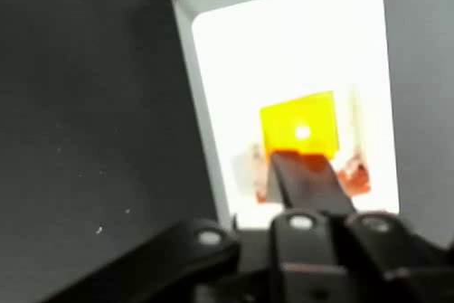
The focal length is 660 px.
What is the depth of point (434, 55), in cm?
21.8
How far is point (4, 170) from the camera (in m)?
0.207
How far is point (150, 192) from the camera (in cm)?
21.9
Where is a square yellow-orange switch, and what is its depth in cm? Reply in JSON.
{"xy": [297, 122], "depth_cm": 17.4}
